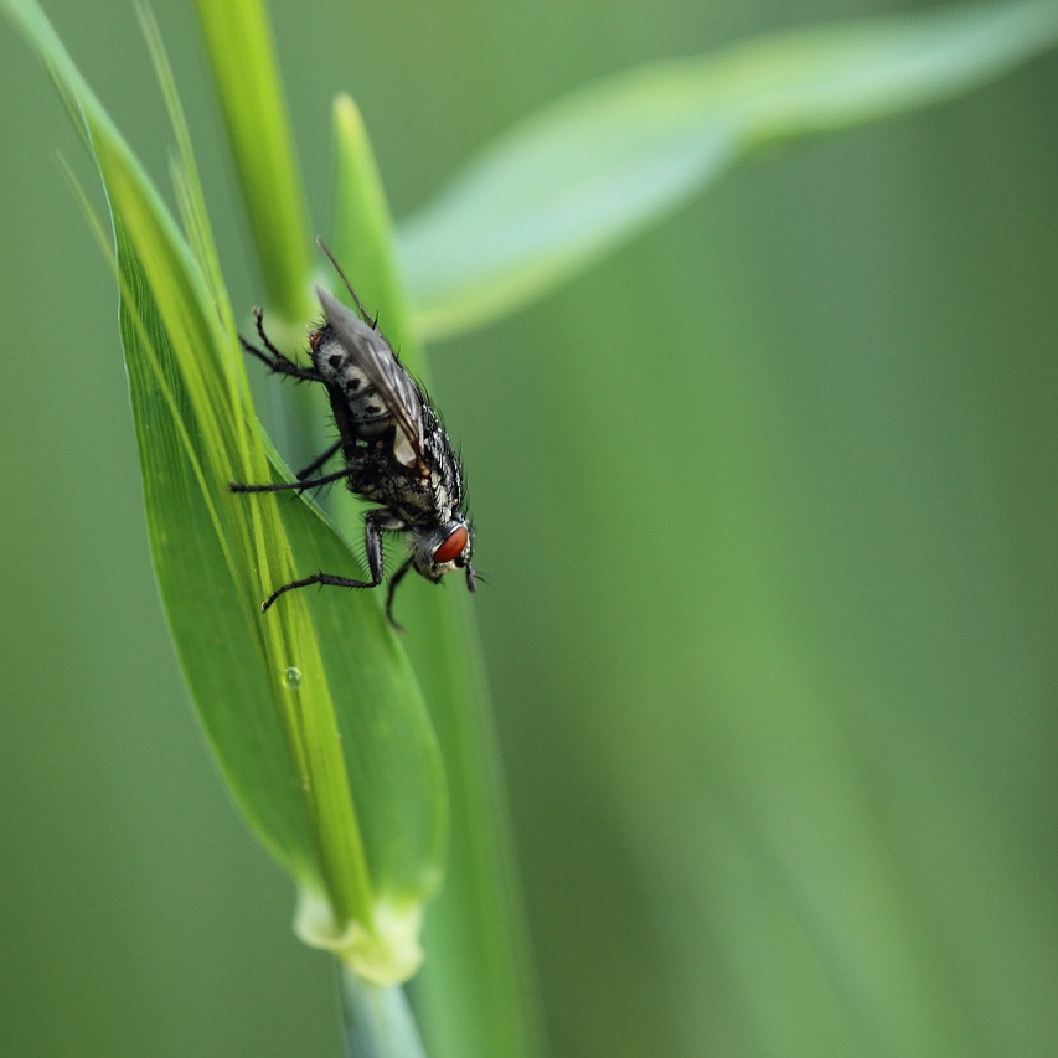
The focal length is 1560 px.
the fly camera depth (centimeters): 5
